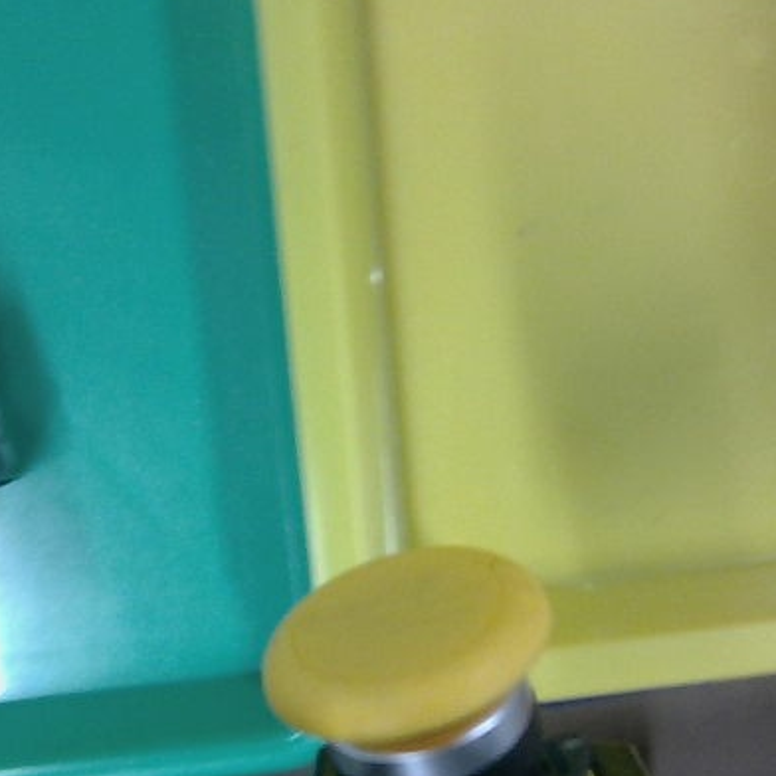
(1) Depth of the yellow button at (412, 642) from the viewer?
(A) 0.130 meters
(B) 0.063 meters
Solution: A
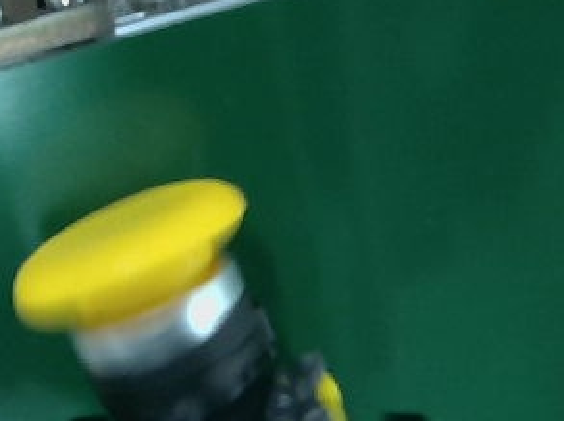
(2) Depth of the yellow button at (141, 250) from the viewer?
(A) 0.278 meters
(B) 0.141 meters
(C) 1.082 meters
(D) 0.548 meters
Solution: B
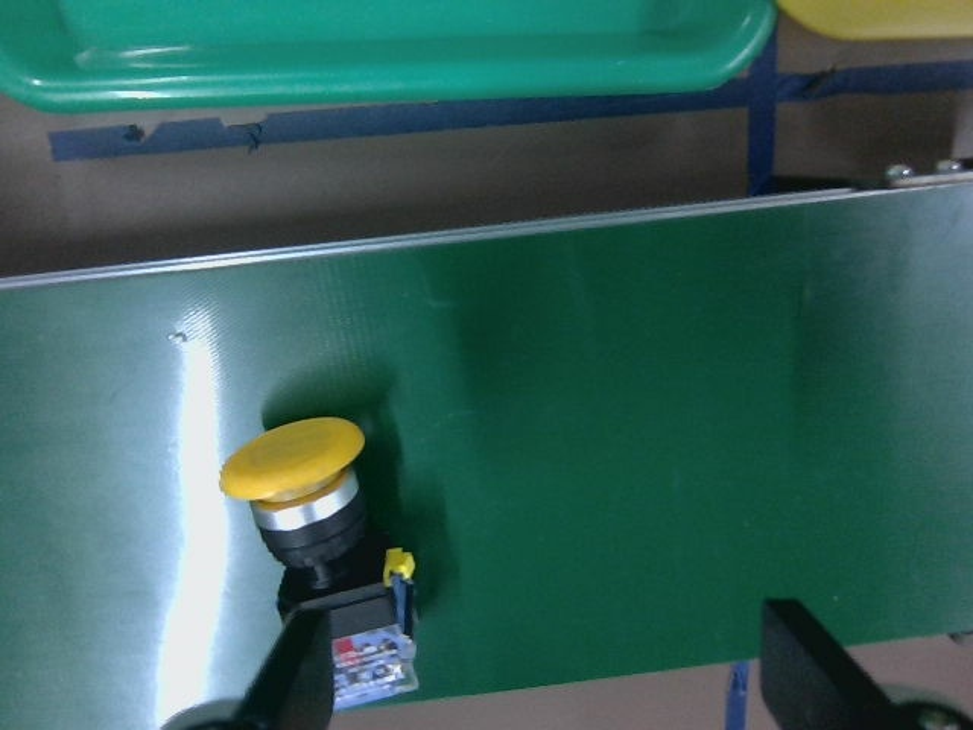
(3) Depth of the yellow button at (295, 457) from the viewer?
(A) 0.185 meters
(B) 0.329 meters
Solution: A
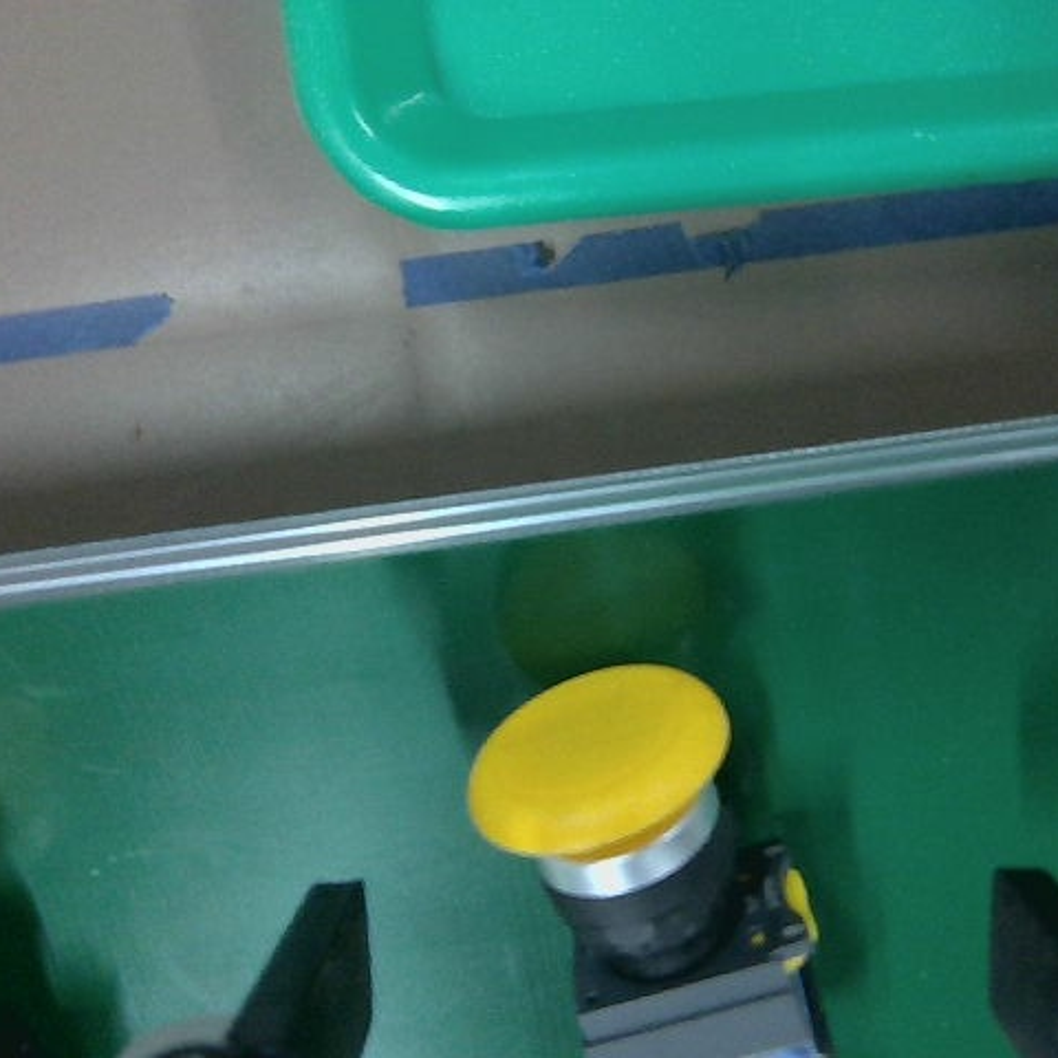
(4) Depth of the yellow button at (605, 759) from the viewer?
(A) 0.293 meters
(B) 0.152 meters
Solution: B
